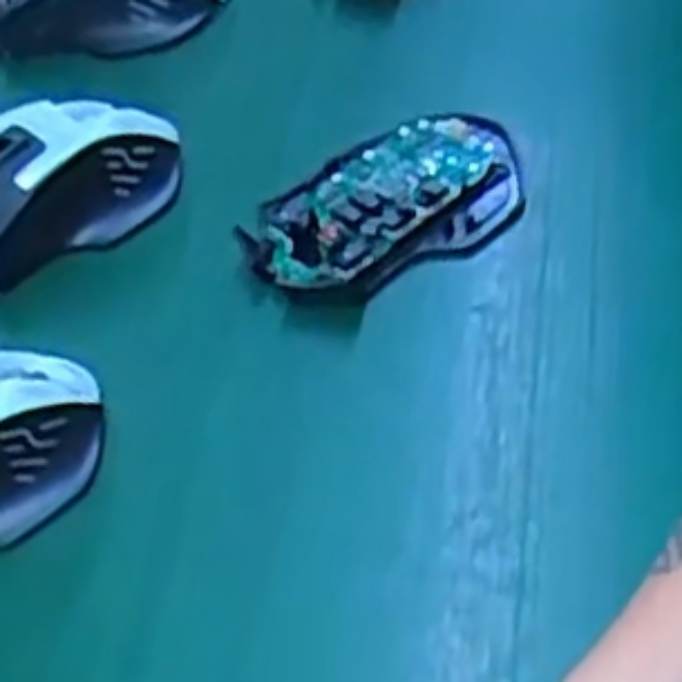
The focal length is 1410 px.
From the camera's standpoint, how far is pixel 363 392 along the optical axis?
47.2 centimetres

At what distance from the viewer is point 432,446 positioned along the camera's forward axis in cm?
45.2

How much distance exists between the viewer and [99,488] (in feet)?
1.505

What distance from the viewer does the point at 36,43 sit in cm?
63.3

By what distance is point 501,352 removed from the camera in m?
0.475

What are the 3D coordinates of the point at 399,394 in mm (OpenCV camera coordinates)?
(19, 18, 469)

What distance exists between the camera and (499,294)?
49.6cm

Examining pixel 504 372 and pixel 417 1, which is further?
pixel 417 1

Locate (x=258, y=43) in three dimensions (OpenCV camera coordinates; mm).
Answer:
(-36, -131, 630)

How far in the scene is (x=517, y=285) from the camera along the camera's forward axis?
0.493 meters

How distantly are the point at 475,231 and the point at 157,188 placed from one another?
0.125 metres

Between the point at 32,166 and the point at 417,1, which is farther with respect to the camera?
the point at 417,1

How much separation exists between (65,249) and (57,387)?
0.281 ft

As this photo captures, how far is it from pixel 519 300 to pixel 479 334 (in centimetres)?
1.9

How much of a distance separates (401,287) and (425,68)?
160 millimetres

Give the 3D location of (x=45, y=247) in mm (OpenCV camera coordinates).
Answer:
(-110, -35, 531)

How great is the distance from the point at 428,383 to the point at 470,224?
0.076 metres

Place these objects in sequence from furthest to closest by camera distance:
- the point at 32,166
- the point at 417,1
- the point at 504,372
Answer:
the point at 417,1
the point at 32,166
the point at 504,372

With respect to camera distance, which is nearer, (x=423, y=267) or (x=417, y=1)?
(x=423, y=267)

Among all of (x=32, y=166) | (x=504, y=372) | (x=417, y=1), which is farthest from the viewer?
(x=417, y=1)

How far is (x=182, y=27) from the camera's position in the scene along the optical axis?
0.632 metres

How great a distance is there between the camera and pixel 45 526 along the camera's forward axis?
44.9cm

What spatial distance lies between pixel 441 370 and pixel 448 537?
0.070 meters
